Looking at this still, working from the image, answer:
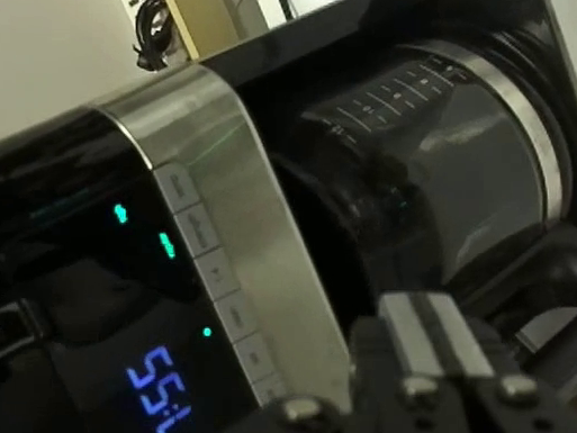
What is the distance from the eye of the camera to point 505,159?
38.2cm

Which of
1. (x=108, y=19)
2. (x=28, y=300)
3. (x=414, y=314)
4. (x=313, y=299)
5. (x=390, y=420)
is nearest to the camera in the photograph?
(x=390, y=420)

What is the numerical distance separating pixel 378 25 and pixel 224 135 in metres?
0.156

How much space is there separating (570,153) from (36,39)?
1.589 ft

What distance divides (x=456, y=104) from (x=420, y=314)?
0.792 ft

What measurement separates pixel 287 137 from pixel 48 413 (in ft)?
0.527

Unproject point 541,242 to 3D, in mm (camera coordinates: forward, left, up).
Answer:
(394, -120, -13)

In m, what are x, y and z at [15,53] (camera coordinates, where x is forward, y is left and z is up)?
(0.702, 0.231, 0.137)

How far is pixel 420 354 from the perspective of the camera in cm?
14.2

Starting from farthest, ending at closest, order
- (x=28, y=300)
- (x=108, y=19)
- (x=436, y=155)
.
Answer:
(x=108, y=19), (x=436, y=155), (x=28, y=300)

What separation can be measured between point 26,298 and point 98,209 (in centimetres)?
3.6

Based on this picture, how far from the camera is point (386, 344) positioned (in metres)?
0.155

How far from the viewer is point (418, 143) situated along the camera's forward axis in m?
0.370

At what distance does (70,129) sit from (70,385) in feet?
0.271

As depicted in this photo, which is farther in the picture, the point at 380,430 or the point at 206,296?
the point at 206,296

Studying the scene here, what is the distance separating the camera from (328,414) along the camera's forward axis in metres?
0.119

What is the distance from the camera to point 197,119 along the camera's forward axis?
283 millimetres

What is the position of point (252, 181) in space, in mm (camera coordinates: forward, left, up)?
(293, 13, 12)

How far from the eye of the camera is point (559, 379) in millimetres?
349

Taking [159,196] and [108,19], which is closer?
[159,196]

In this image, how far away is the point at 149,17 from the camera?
742 millimetres

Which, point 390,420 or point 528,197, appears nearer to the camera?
point 390,420

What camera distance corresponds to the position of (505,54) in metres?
0.407
